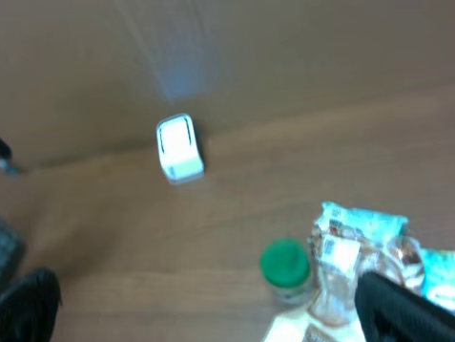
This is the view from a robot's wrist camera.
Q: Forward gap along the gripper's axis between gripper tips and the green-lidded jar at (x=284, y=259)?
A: 10.0 inches
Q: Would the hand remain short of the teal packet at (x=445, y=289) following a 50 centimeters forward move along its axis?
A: no
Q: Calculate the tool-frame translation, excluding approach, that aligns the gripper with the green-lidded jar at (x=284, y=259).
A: 3.9 inches right; 8.1 inches down
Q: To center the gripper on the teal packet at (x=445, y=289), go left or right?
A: right
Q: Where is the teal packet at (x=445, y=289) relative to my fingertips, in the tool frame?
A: 11.2 inches right; 8.4 inches down; 8.2 inches forward
